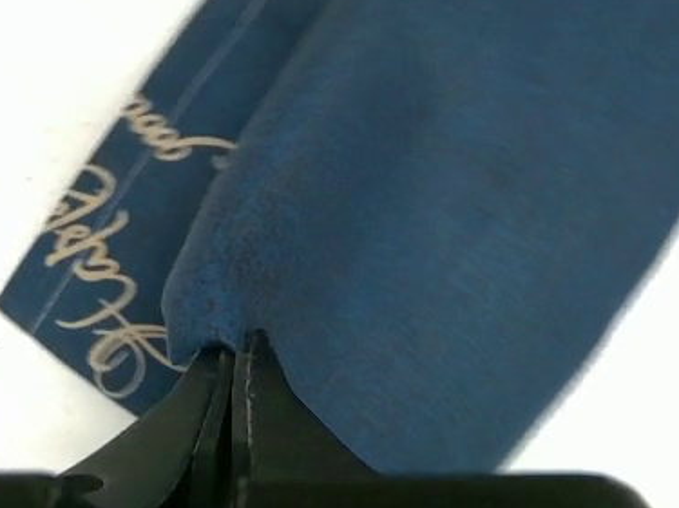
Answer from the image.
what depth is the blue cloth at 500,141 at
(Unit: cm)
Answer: 25.2 cm
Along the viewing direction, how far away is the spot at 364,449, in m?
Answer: 0.234 m
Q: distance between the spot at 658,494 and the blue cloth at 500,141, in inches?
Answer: 5.2 in
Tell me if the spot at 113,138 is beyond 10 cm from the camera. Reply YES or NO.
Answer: YES
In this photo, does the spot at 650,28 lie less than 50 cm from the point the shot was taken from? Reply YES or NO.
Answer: YES
